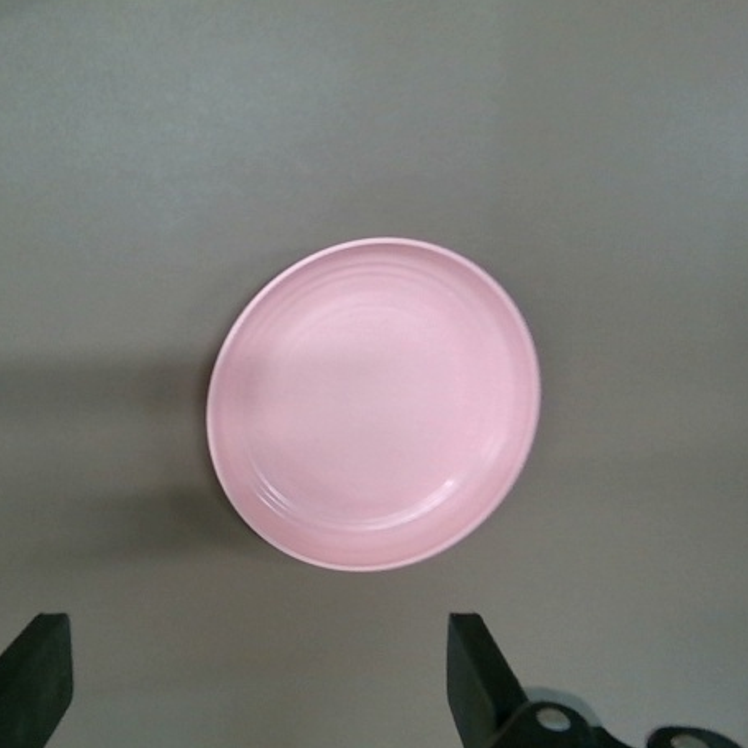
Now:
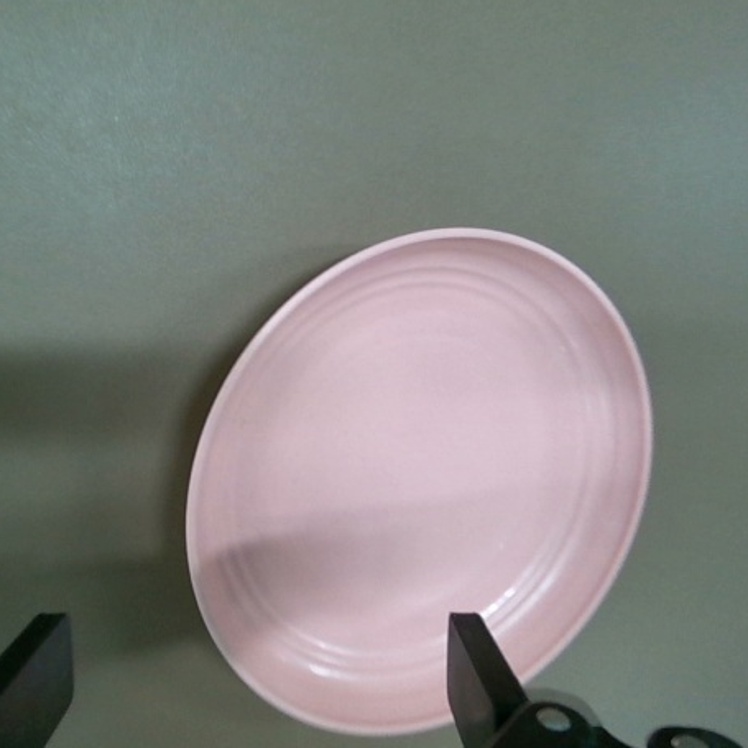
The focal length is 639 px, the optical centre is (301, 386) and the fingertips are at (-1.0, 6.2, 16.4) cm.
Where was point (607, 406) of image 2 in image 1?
[508, 360]
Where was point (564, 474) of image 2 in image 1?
[478, 408]
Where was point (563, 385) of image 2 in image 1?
[475, 344]
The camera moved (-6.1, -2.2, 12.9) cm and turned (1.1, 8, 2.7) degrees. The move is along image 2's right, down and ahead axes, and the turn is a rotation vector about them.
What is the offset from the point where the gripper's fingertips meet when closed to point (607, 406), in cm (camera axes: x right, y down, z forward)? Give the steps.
Same point in image 1: (508, 360)
Lens distortion: small
With the camera's turn undone = (508, 360) rotated by (-1.1, -8, -2.7) degrees = (412, 366)
Parallax in x = 412 - 607 = -195 px
Pixels from centre = 412 - 301 = 111 px
Depth = (focal length * move right - pixels from centre * move ahead) / parallax = (639 * (-6.1) - 111 * 12.9) / (-195) = (-3897.9 - 1431.9) / (-195) = -5329.8 / (-195) = 27.3 cm
Right of the camera = (x - centre x) * depth / focal length = (607 - 301) * 27.3 / 639 = 13.1 cm
Down from the camera = (y - centre y) * depth / focal length = (406 - 386) * 27.3 / 639 = 0.9 cm
From the fingertips = (right, down, depth) - fingertips = (13.1, 0.9, 27.3) - (-1.0, 6.2, 16.4) = (14.1, -5.3, 10.9) cm
Between the fingers? no
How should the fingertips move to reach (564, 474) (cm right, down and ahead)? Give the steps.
Same point in image 1: (478, 408)
Lens distortion: small
With the camera's turn undone = (478, 408) rotated by (-1.1, -8, -2.7) degrees = (386, 413)
Parallax in x = 386 - 564 = -178 px
Pixels from centre = 386 - 301 = 85 px
Depth = (focal length * move right - pixels from centre * move ahead) / parallax = (639 * (-6.1) - 85 * 12.9) / (-178) = (-3897.9 - 1096.5) / (-178) = -4994.4 / (-178) = 28.1 cm
Right of the camera = (x - centre x) * depth / focal length = (564 - 301) * 28.1 / 639 = 11.6 cm
Down from the camera = (y - centre y) * depth / focal length = (474 - 386) * 28.1 / 639 = 3.9 cm
From the fingertips = (right, down, depth) - fingertips = (11.6, 3.9, 28.1) - (-1.0, 6.2, 16.4) = (12.6, -2.3, 11.7) cm
Between the fingers? no
